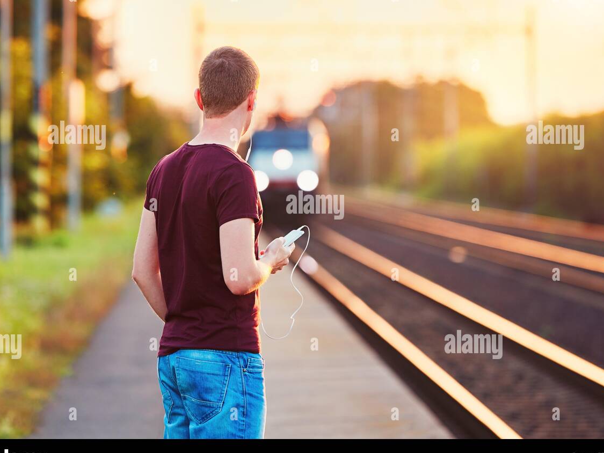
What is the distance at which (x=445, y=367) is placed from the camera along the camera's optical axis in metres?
8.85

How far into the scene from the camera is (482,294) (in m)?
14.0

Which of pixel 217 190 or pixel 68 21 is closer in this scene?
pixel 217 190

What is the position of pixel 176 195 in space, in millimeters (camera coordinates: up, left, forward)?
(95, 387, 2907)

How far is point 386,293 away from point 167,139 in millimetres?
25492

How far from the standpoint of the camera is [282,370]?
8.36m

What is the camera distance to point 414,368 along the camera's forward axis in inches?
315

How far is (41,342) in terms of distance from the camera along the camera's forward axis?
9549 millimetres

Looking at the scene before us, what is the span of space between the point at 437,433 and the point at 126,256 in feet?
44.3

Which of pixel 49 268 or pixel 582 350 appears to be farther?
pixel 49 268

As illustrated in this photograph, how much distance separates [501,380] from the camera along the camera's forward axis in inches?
325

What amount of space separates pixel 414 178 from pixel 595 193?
3405 centimetres

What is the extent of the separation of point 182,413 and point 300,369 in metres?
5.45

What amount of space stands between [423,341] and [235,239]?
25.2 ft

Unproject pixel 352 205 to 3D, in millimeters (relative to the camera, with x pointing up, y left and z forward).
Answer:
(1100, -2687, 50035)

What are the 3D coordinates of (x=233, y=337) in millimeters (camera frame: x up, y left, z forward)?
(-342, 210, 2902)

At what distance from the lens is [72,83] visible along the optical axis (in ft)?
69.0

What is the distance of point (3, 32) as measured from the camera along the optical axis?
17.0 meters

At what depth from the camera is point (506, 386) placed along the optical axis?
8.05 meters

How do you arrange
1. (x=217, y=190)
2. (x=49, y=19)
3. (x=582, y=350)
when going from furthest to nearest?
(x=49, y=19)
(x=582, y=350)
(x=217, y=190)

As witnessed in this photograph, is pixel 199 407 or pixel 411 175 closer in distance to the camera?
pixel 199 407

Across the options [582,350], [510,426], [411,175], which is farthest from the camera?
[411,175]

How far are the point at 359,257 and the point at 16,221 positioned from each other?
301 inches
